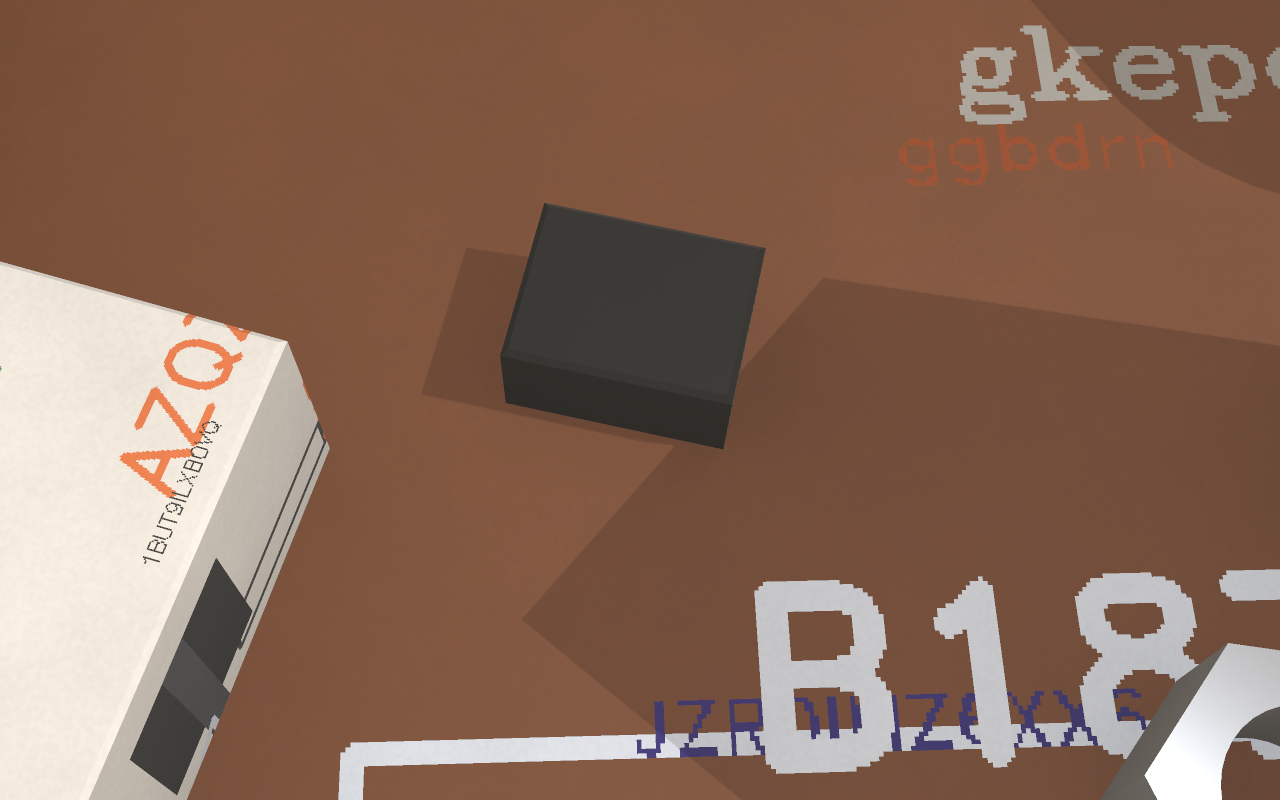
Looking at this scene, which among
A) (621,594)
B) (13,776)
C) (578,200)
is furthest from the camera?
(578,200)

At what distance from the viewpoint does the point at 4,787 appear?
0.581 feet

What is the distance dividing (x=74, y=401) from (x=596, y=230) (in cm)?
7.9

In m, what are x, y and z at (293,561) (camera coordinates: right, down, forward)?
(-0.051, 0.024, 0.229)

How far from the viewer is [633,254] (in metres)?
0.23

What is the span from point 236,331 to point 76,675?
0.05 metres

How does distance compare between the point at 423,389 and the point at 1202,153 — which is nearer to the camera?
the point at 423,389

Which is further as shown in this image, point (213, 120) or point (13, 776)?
point (213, 120)

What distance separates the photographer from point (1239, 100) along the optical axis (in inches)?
10.56

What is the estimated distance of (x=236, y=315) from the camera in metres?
0.24

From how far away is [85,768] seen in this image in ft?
0.58

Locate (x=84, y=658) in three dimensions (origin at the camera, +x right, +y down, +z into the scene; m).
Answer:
(-0.066, 0.031, 0.184)

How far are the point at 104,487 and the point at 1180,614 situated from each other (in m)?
0.15

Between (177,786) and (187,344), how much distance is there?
6.0 cm

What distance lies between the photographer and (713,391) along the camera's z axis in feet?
0.73

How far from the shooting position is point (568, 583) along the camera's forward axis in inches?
9.00

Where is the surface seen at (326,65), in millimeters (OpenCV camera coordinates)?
(-54, -57, 266)

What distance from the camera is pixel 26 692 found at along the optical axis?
0.596 feet

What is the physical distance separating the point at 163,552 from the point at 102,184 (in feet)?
0.30

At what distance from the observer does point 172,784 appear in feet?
0.67

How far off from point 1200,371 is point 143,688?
0.17 metres

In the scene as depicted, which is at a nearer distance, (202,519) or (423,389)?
(202,519)

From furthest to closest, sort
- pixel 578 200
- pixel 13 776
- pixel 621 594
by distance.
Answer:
pixel 578 200, pixel 621 594, pixel 13 776
